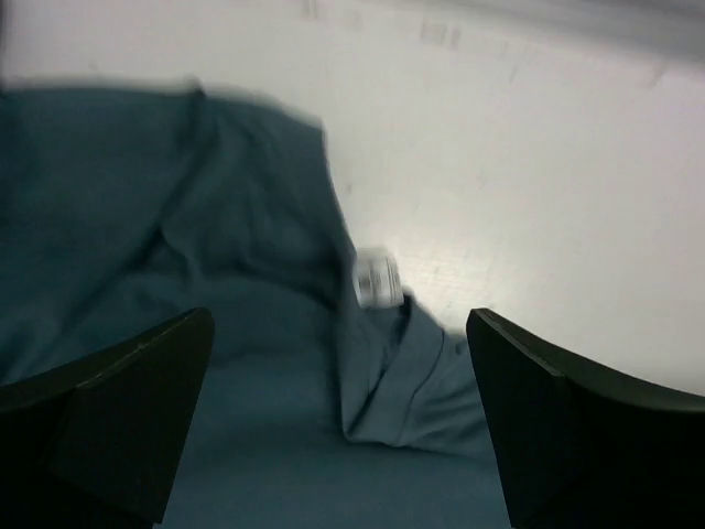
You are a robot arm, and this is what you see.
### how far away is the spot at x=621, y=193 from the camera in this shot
282 mm.

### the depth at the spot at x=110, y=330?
234 mm.

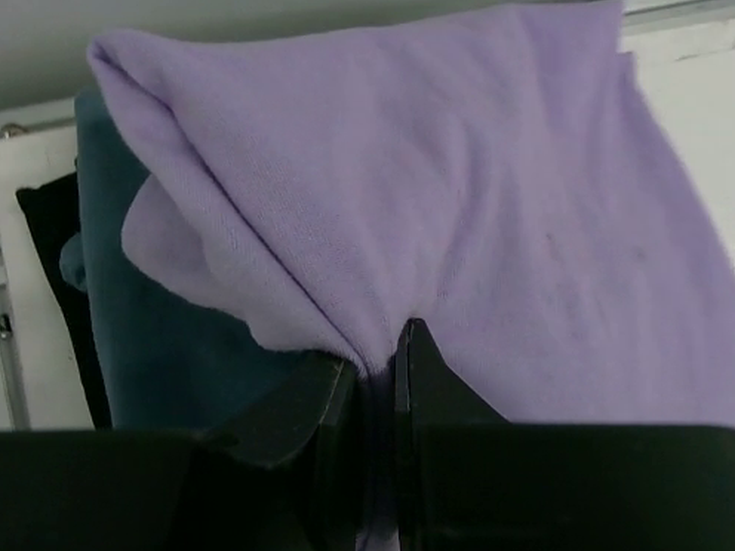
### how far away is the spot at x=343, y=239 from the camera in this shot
140 mm.

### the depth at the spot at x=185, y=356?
203 mm.

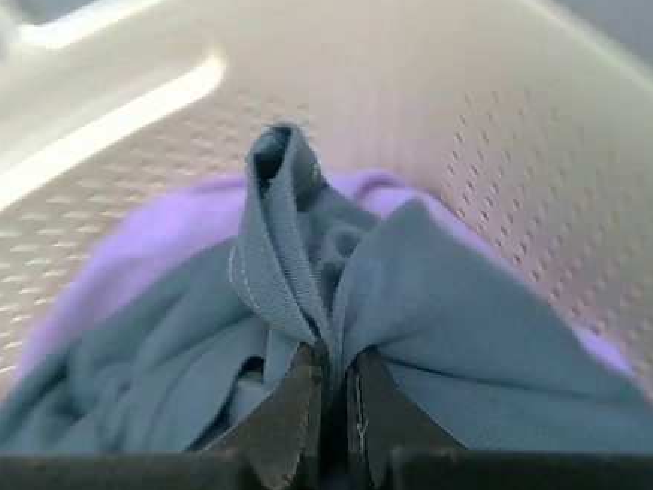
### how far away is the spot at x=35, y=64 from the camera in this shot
171 mm.

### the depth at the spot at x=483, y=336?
148 mm.

